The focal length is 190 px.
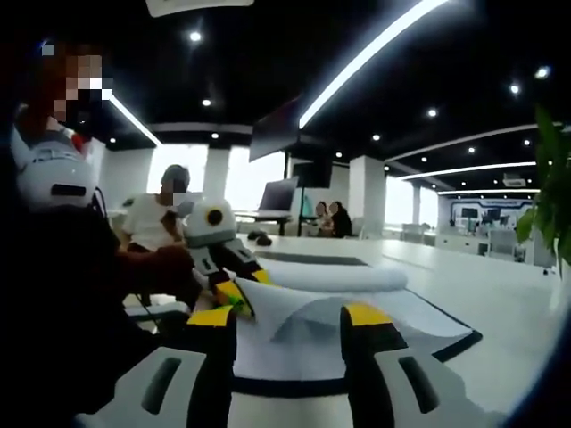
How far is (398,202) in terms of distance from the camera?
16.194 ft

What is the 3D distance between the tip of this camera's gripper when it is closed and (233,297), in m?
0.099

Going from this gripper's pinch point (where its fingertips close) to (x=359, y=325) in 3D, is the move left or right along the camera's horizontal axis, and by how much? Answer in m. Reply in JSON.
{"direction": "right", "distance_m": 0.024}

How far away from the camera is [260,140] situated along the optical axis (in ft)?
4.322

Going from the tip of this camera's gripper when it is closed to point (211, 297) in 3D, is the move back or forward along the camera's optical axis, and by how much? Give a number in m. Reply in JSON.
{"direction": "forward", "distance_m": 0.103}

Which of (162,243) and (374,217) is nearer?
(162,243)

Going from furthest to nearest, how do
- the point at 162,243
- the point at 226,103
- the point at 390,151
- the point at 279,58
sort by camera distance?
the point at 390,151 > the point at 226,103 > the point at 279,58 > the point at 162,243

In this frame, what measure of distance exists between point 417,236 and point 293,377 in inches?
132.10

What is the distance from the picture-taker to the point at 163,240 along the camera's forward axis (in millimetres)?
1034

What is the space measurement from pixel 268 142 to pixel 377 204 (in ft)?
13.168

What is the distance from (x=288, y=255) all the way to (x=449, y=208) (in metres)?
6.800

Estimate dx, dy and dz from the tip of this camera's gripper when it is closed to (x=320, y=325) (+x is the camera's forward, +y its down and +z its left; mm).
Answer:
(59, 62, -25)

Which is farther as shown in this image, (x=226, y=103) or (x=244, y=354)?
(x=226, y=103)

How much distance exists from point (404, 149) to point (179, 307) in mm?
5010

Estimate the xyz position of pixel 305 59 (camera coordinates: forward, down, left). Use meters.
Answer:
(1.808, -2.137, -0.228)

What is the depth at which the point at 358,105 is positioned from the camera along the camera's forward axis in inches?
107.05

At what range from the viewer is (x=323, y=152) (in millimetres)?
4891

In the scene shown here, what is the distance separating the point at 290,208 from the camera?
43.12 inches

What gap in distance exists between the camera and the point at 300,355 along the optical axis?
13.4 centimetres

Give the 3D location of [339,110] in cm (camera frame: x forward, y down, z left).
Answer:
(296.2, -204.3, -94.1)

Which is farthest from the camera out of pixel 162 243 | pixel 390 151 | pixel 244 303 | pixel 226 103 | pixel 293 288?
pixel 390 151

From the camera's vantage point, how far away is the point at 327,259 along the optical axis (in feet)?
1.775

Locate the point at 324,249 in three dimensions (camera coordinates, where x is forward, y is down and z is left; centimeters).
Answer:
(72.7, 11.0, -14.1)

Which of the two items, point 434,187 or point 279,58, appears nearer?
point 279,58

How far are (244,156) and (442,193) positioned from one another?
21.143ft

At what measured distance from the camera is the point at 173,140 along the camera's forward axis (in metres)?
4.064

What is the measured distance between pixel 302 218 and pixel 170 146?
4.322 m
